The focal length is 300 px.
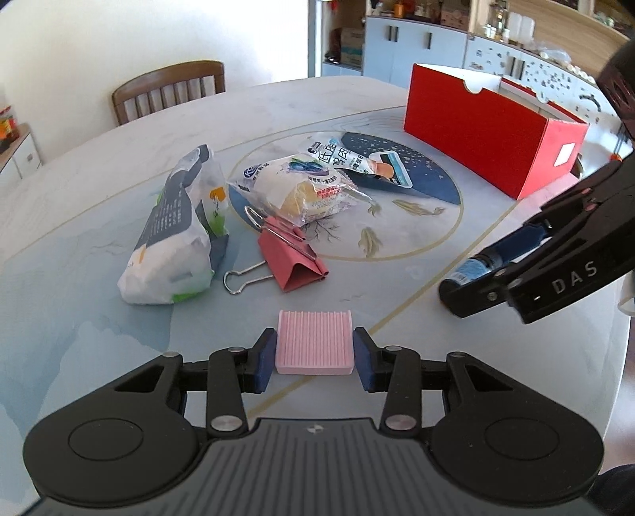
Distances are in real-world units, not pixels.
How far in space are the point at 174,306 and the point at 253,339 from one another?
0.197ft

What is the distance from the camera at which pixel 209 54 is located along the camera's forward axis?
85.5 centimetres

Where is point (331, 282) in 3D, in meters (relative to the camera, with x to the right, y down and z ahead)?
(0.009, 0.010, 0.192)

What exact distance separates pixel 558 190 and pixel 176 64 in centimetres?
114.0

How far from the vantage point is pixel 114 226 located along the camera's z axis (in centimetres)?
22.7

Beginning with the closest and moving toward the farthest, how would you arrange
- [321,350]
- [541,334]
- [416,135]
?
[321,350] < [541,334] < [416,135]

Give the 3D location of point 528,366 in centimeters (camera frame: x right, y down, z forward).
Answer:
(13.7, 6.6, 15.1)

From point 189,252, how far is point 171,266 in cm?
1.4

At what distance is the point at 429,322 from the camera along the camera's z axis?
175 mm

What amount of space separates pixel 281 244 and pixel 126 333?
118mm

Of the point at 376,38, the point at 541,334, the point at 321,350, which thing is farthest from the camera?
the point at 376,38

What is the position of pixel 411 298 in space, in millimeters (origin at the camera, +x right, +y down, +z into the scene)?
(60, 21, 186)

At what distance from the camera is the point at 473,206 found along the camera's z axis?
25.9 centimetres

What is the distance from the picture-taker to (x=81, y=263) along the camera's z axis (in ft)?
0.646

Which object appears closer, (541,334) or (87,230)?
(541,334)

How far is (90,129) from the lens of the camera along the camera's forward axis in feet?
2.234

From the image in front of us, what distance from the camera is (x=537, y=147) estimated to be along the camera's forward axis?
0.728 feet

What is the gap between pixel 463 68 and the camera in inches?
57.69

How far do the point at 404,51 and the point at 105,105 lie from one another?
1.997 meters

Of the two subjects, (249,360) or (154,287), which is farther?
(154,287)

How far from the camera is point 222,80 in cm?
87.3

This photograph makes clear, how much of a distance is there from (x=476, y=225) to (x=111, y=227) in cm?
33.4
